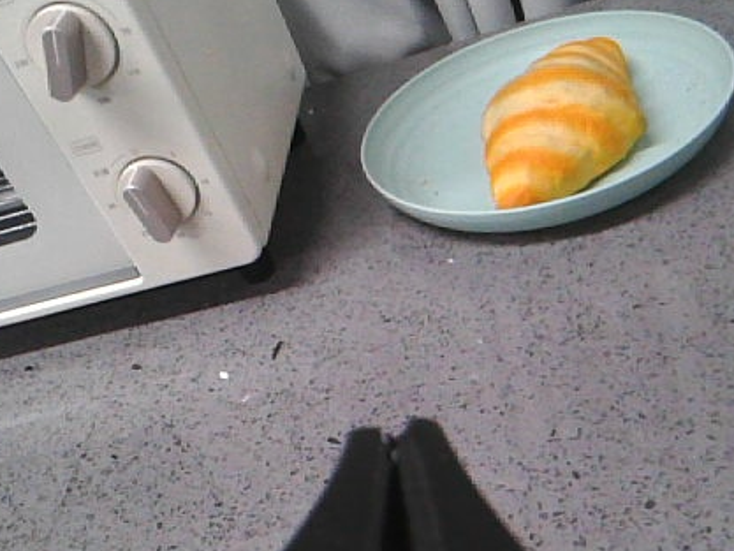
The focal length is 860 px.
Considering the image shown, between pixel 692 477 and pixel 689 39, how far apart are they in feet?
0.92

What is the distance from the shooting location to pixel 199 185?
40.2cm

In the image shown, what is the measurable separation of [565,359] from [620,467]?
5.8cm

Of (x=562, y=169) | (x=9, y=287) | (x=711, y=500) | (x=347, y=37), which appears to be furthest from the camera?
(x=347, y=37)

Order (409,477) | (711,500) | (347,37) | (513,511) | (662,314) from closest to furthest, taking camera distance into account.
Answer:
(409,477)
(711,500)
(513,511)
(662,314)
(347,37)

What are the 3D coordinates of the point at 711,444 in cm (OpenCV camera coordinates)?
(12.0, 5.8, 30.0)

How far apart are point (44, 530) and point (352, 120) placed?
32.2 centimetres

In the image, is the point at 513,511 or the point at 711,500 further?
the point at 513,511

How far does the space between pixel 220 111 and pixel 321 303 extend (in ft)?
0.35

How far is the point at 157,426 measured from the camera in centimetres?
40.1

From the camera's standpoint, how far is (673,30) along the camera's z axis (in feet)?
1.60

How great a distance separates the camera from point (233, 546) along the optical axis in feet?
1.10

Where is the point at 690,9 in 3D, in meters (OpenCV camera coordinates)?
(0.207, -0.170, 0.547)

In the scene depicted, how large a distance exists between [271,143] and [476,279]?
0.14 m

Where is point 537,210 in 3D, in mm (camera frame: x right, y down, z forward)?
(78, -30, 392)

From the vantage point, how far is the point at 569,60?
1.464 feet

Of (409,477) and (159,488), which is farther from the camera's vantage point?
(159,488)

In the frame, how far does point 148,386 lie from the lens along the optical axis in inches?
16.79

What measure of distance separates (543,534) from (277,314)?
19.0 centimetres

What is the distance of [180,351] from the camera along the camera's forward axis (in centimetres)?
44.0

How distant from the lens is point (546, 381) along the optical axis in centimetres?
34.7

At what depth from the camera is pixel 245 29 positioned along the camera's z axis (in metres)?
0.48
